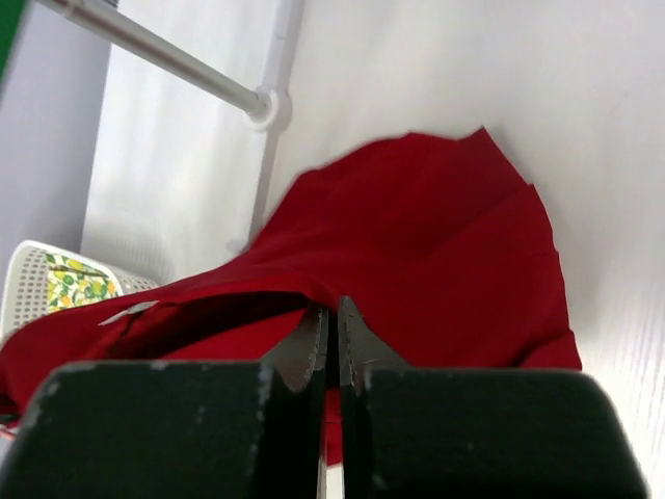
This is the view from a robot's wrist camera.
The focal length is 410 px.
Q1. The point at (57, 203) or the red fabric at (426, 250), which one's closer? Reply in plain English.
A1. The red fabric at (426, 250) is in front.

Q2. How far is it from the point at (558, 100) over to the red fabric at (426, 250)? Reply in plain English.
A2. My estimate is 17.2 cm.

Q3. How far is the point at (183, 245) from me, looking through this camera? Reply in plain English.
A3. I'd estimate 58.4 cm.

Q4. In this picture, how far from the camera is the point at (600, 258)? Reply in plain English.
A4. 32.7 cm, roughly.

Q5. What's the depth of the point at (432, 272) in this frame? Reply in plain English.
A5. Roughly 35.6 cm from the viewpoint.

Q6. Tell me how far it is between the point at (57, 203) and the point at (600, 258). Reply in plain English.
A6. Approximately 83.7 cm.

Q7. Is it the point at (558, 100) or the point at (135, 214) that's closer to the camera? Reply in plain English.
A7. The point at (558, 100) is nearer.

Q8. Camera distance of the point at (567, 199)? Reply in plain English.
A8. 34.2 cm from the camera.

